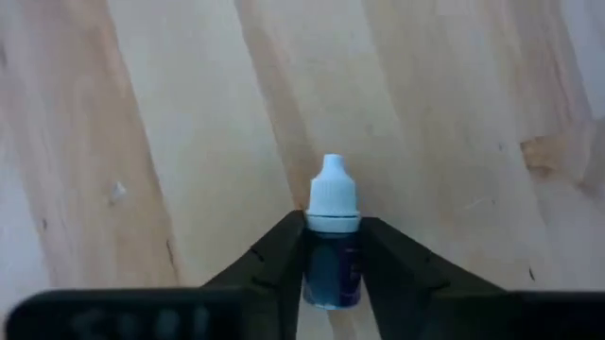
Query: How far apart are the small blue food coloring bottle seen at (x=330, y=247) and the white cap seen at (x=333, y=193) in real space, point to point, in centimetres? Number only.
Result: 1.7
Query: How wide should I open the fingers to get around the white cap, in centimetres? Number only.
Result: 1.4
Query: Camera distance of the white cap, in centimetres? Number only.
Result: 9.8
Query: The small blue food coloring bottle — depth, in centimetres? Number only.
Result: 9.5
